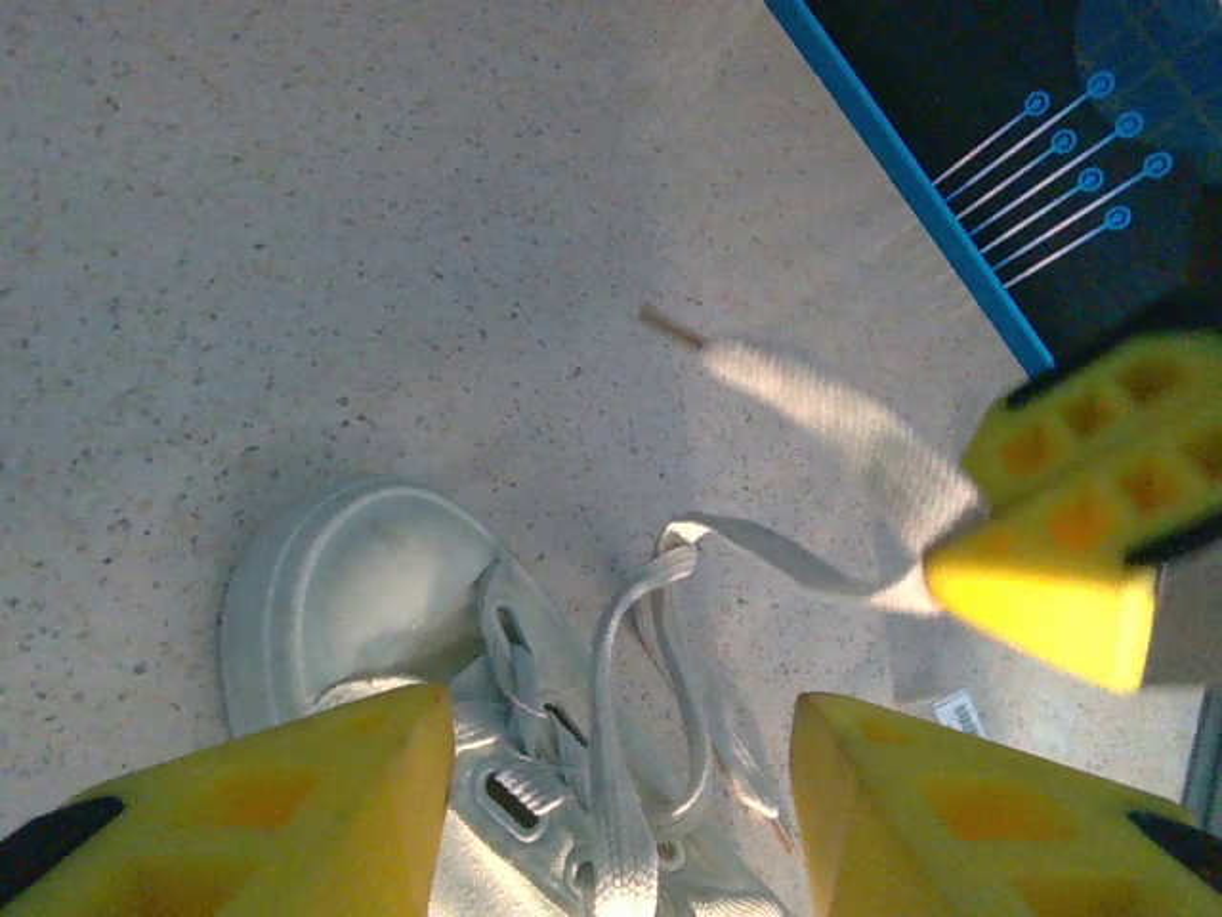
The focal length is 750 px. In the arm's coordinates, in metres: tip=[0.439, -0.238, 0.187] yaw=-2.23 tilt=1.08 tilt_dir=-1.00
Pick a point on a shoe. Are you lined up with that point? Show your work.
Shoe: at (375, 587)
Where the gripper would land if lowered vertically: (320, 807)
Error right in the image ≈ -0.006 m (measured parallel to the ground, though from here the point appears right of the landing spot)
Error up in the image ≈ 0.052 m
Image right, in the arm's axes = (cos(yaw), sin(yaw)) = (cos(-2.23), sin(-2.23)) = (-0.612, -0.790)
Image up, in the arm's axes = (-sin(yaw), cos(yaw)) = (0.790, -0.612)
Move = error right · image right + error up · image up = -0.006 · (-0.612, -0.790) + 0.052 · (0.790, -0.612) = (0.045, -0.027) m
Target = tip + move = (0.439, -0.238) + (0.045, -0.027) = (0.484, -0.265) m
Length of the move = √(0.045² + (-0.027)²) = 0.052 m
Lined up (within 0.02 m)? 0.052 ≥ 0.02, so no
